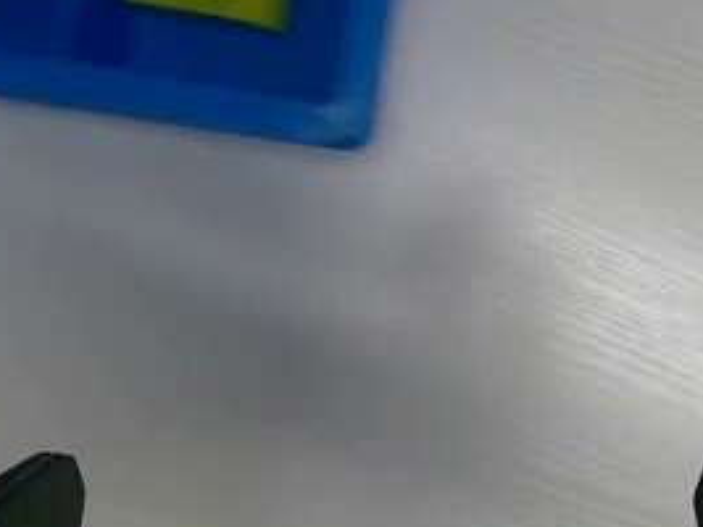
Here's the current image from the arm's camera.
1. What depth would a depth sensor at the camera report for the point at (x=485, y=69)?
34.7 centimeters.
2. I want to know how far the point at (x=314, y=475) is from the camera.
35.5 centimeters.
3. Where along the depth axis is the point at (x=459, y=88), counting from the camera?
34.8 centimeters.
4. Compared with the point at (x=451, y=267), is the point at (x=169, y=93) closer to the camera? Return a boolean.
True
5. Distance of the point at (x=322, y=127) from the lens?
26.8 centimeters.
